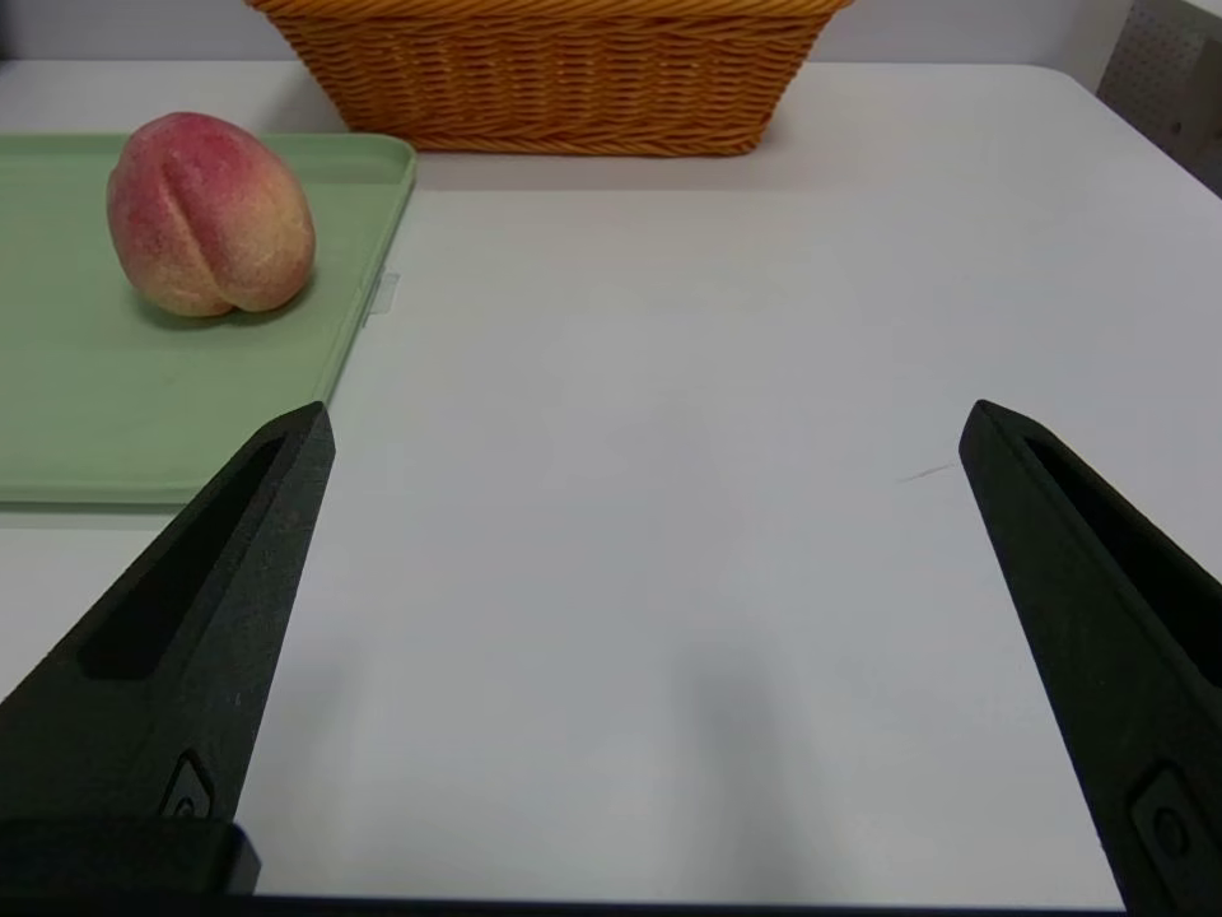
When the orange basket at pixel (x=547, y=77) and the peach at pixel (x=210, y=215) are compared by camera distance, the farther is the orange basket.
A grasp on the peach at pixel (x=210, y=215) requires a jaw opening of about 2.8 inches.
The bare table at pixel (x=707, y=383) and the peach at pixel (x=210, y=215) are 7.3 inches apart.
